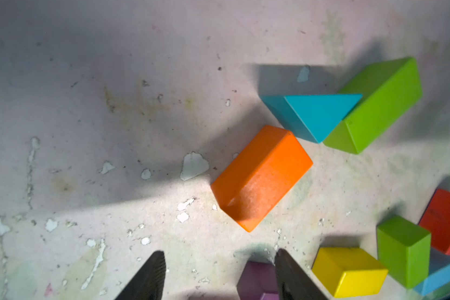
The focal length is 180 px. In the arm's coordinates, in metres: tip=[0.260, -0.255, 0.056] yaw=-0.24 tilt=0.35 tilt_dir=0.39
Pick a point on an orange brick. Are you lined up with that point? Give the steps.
Orange brick: pixel (261, 177)
Where the gripper would land: (205, 203)
Error right in the image ≈ 0.028 m
Error up in the image ≈ 0.028 m
Image right, in the arm's axes = (cos(yaw), sin(yaw)) = (cos(-0.24), sin(-0.24)) = (0.971, -0.238)
Image up, in the arm's axes = (-sin(yaw), cos(yaw)) = (0.238, 0.971)
Move = error right × image right + error up × image up = 0.028 × (0.971, -0.238) + 0.028 × (0.238, 0.971) = (0.034, 0.021) m
Target = tip + move = (0.260, -0.255) + (0.034, 0.021) = (0.294, -0.234) m
Distance to move = √(0.034² + 0.021²) = 0.040 m
Lined up (within 0.02 m)? 0.040 ≥ 0.02, so no
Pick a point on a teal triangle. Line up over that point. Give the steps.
Teal triangle: pixel (319, 112)
Where the gripper would land: (205, 203)
Error right in the image ≈ 0.063 m
Error up in the image ≈ 0.062 m
Image right, in the arm's axes = (cos(yaw), sin(yaw)) = (cos(-0.24), sin(-0.24)) = (0.971, -0.238)
Image up, in the arm's axes = (-sin(yaw), cos(yaw)) = (0.238, 0.971)
Move = error right × image right + error up × image up = 0.063 × (0.971, -0.238) + 0.062 × (0.238, 0.971) = (0.076, 0.045) m
Target = tip + move = (0.260, -0.255) + (0.076, 0.045) = (0.336, -0.210) m
Distance to move = √(0.076² + 0.045²) = 0.088 m
Lined up to begin with (within 0.02 m)? 0.088 ≥ 0.02, so no
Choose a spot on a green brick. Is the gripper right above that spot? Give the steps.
Green brick: pixel (378, 101)
Where the gripper would land: (205, 203)
Error right in the image ≈ 0.106 m
Error up in the image ≈ 0.067 m
Image right, in the arm's axes = (cos(yaw), sin(yaw)) = (cos(-0.24), sin(-0.24)) = (0.971, -0.238)
Image up, in the arm's axes = (-sin(yaw), cos(yaw)) = (0.238, 0.971)
Move = error right × image right + error up × image up = 0.106 × (0.971, -0.238) + 0.067 × (0.238, 0.971) = (0.119, 0.040) m
Target = tip + move = (0.260, -0.255) + (0.119, 0.040) = (0.379, -0.215) m
Distance to move = √(0.119² + 0.040²) = 0.126 m
Lined up (within 0.02 m)? 0.126 ≥ 0.02, so no
